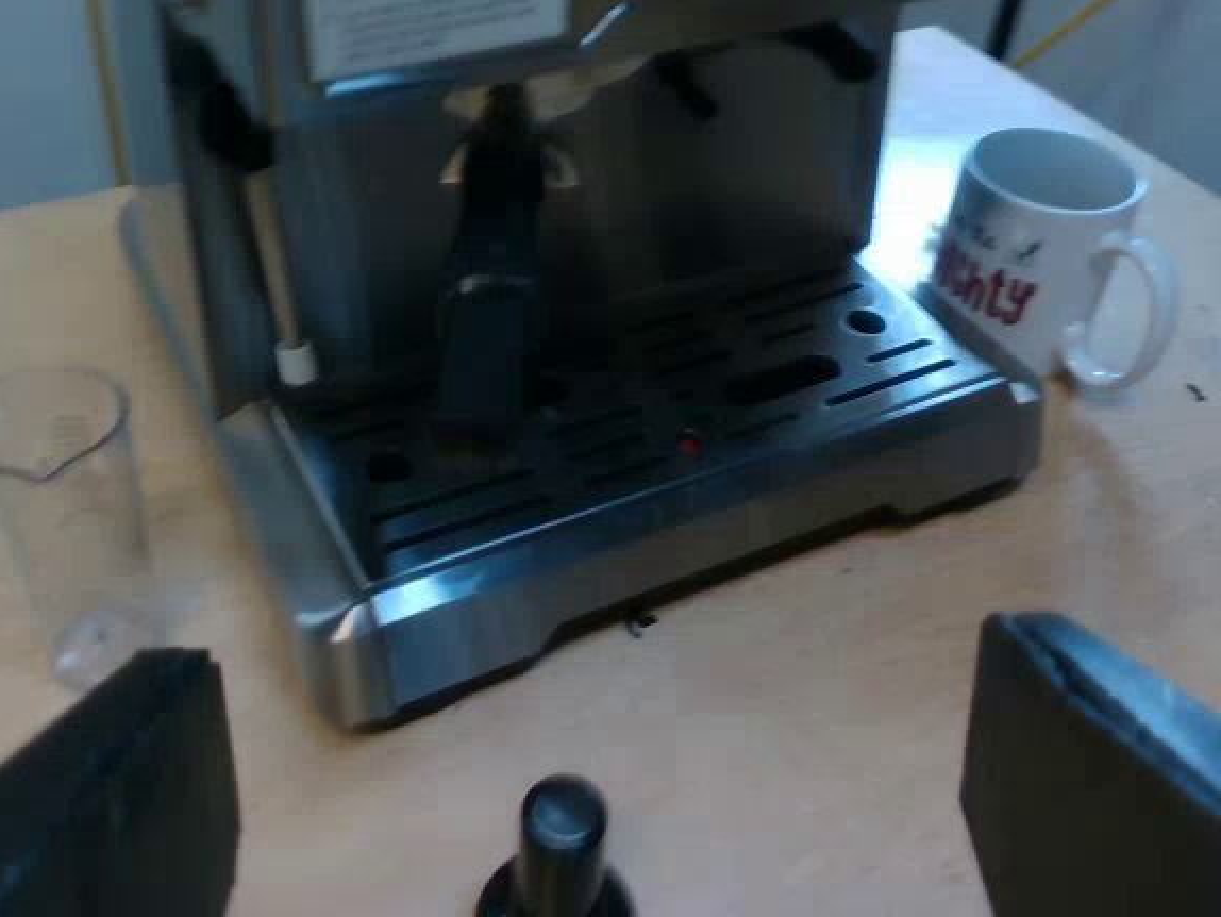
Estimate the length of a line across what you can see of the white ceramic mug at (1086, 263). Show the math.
Physical size: about 10.4 cm
Opposite edges: (947, 223), (1178, 290)
Size in pixels = sqrt((1178 - 947)^2 + (290 - 223)^2) = 241 px
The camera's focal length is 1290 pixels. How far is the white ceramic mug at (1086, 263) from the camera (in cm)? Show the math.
Distance = focal length * physical size / size in pixels = 1290 * 10.4 / 241 = 55.7 cm
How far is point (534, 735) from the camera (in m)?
0.458
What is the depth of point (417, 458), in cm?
48.3
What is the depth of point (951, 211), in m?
0.612
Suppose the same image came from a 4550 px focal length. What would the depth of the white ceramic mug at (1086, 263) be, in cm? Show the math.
Distance = focal length * physical size / size in pixels = 4550 * 10.4 / 241 = 196.3 cm
